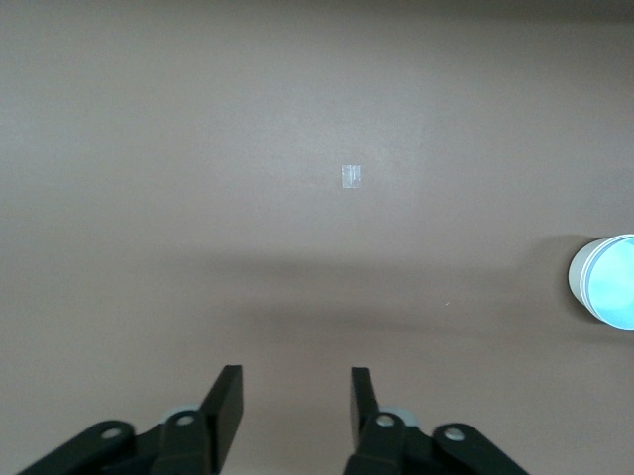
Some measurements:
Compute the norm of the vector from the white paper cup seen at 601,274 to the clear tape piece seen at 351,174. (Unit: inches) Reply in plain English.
They're about 13.9 in apart.
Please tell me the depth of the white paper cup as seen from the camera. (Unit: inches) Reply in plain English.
19.6 in.
